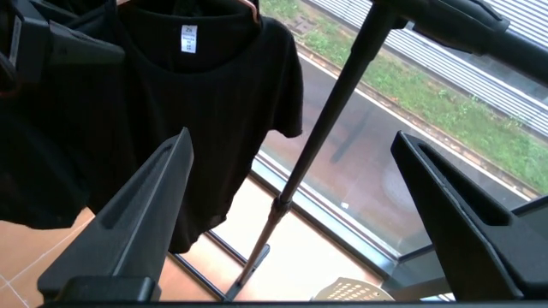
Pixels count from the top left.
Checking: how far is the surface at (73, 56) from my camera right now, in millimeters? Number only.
190
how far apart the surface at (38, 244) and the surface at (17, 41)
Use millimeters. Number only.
1302
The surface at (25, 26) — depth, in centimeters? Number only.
14.9
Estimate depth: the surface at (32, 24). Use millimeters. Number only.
151
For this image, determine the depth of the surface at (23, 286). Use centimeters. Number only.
101.3
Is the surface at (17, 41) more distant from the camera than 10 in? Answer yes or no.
No.
